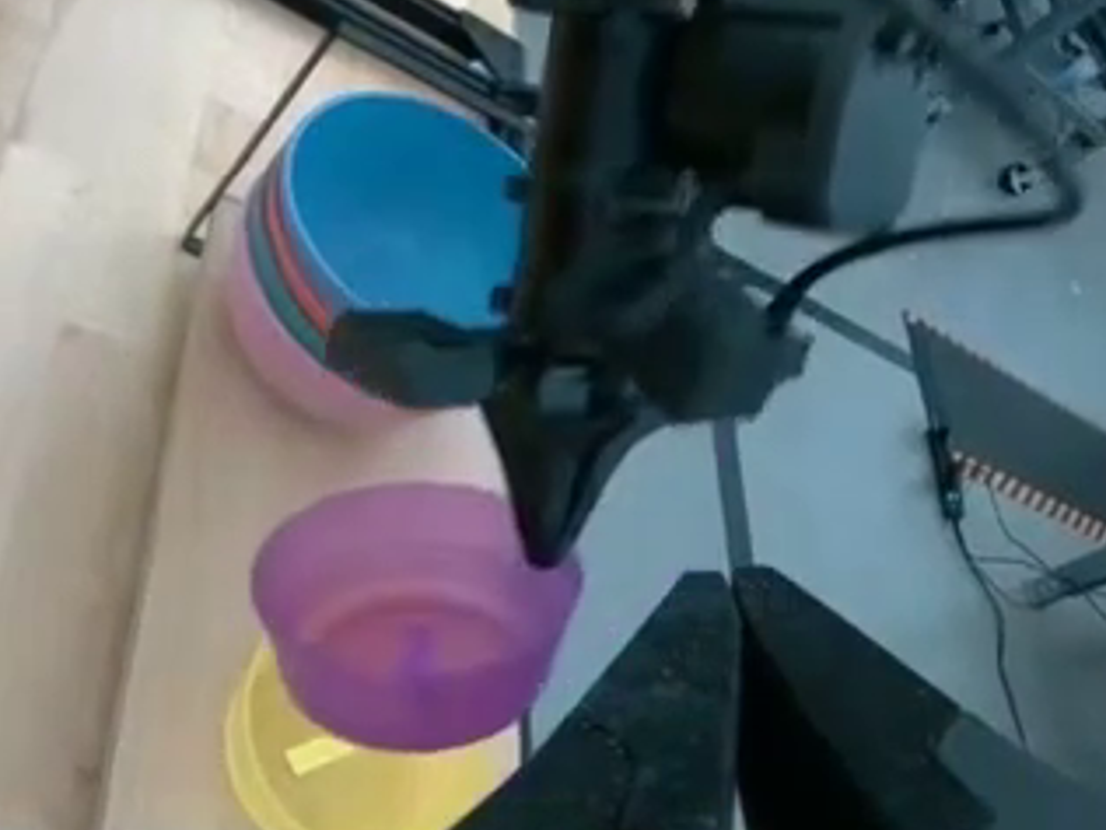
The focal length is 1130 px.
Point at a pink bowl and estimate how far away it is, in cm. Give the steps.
Pixel: (281, 358)
Edge pixels: (222, 270), (365, 428)
Size in pixels = sqrt((365 - 222)**2 + (428 - 270)**2) = 213 px
Actual size ~ 9.8 cm
Depth = focal length * actual size / size in pixels = 1130 * 9.8 / 213 = 52.0 cm
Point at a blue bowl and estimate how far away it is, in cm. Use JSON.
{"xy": [400, 215], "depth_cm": 57.5}
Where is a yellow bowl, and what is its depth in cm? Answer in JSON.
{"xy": [330, 793], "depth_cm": 49.0}
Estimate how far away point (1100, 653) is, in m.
2.920
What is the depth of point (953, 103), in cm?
408.6
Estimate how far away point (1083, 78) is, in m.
4.027
